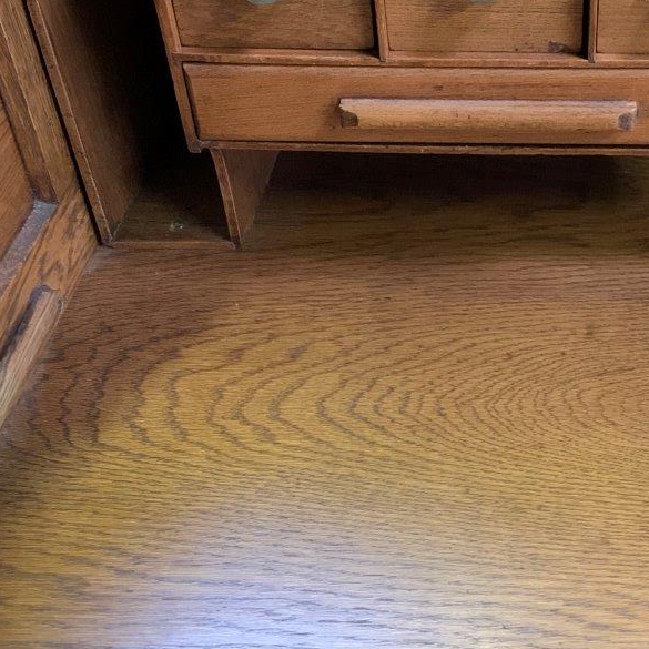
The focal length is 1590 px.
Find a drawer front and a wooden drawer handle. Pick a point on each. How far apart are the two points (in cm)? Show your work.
Drawer front: at (488, 108), depth: about 106.2 cm
Wooden drawer handle: at (487, 115), depth: about 106.2 cm
Offset in the image plane: about 0.6 cm
Depth offset = 106.2 - 106.2 = 0.0 cm
Distance = sqrt(offset in the image plane^2 + depth offset^2) = sqrt(0.6^2 + 0.0^2) = 0.6 cm
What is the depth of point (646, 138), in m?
1.078
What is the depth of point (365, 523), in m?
0.993
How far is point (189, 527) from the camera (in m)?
0.992
